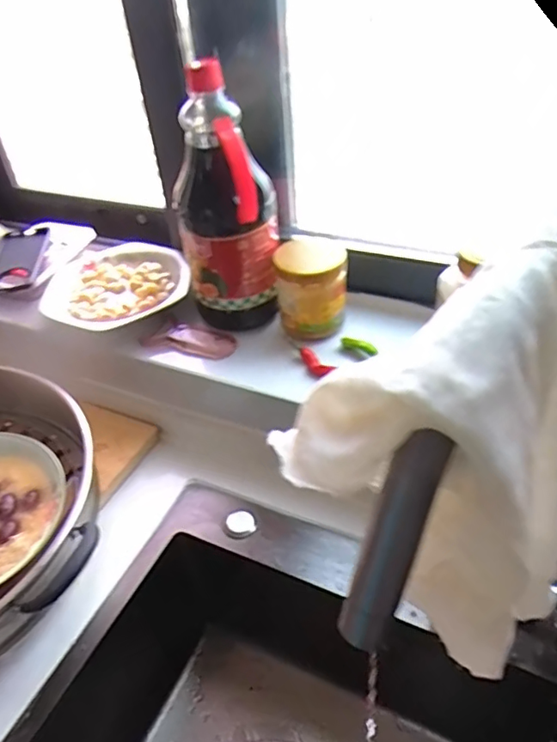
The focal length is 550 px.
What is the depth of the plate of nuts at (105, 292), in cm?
75.5
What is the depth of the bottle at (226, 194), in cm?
62.9
